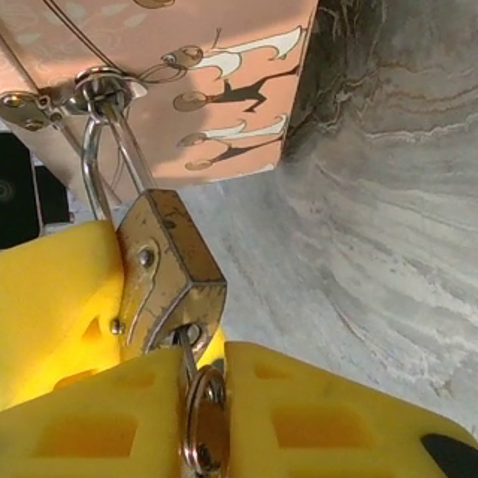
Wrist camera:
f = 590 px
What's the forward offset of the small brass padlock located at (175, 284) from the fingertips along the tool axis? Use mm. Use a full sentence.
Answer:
Along the gripper's pointing direction, the small brass padlock located at (175, 284) lies ahead of the fingertips by 13 mm.
